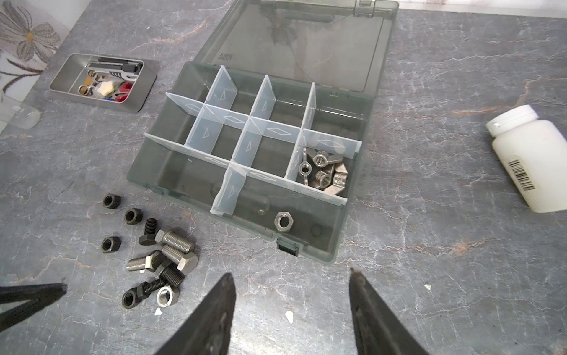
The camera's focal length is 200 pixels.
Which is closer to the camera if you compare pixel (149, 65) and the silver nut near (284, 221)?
The silver nut near (284, 221)
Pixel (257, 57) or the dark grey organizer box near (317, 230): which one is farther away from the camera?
Pixel (257, 57)
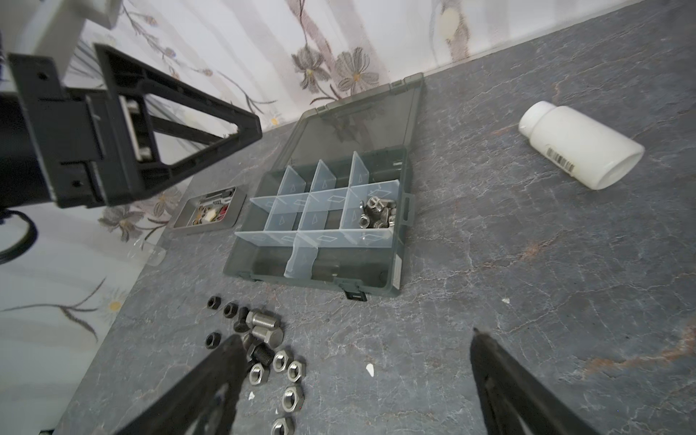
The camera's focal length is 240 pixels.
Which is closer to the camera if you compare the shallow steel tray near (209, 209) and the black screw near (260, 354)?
The black screw
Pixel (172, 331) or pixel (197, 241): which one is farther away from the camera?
Pixel (197, 241)
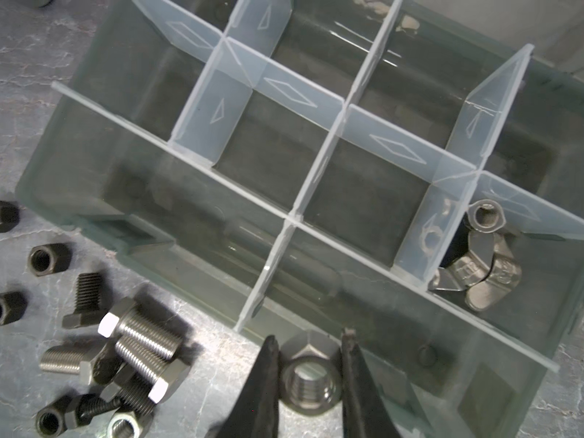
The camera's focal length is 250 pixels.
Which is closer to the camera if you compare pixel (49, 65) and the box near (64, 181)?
The box near (64, 181)
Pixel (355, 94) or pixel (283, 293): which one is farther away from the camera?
Pixel (283, 293)
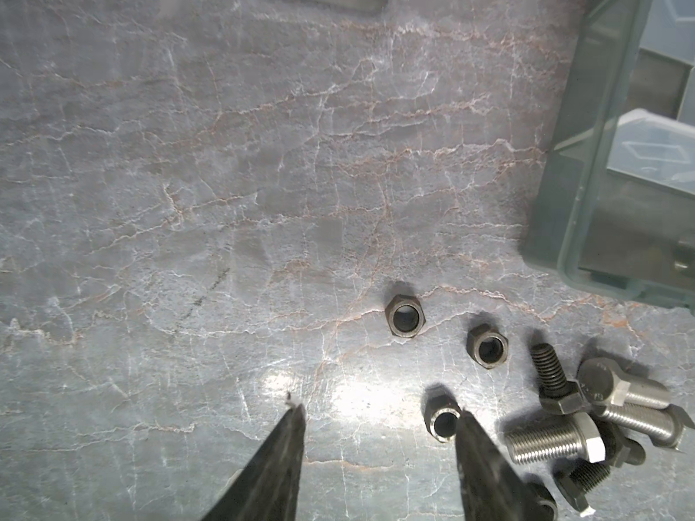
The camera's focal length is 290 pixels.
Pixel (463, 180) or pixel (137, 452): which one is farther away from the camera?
Pixel (137, 452)
